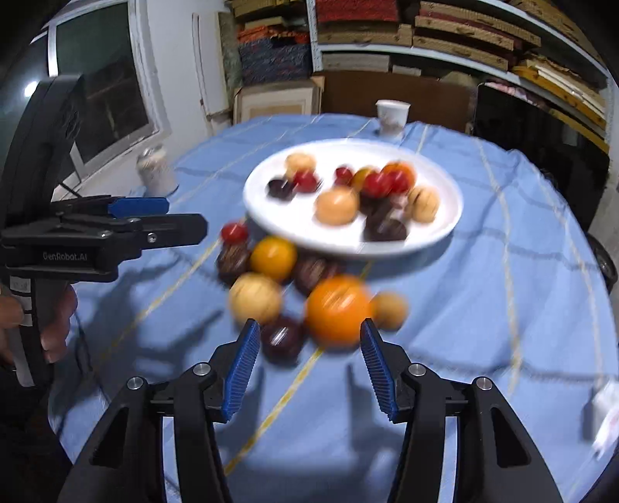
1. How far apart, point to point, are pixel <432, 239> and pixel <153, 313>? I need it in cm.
About 27 centimetres.
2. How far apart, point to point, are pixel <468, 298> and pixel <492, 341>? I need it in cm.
About 5 centimetres.
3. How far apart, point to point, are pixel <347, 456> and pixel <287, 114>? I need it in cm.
About 154 centimetres.
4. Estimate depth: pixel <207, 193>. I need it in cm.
About 34 centimetres.
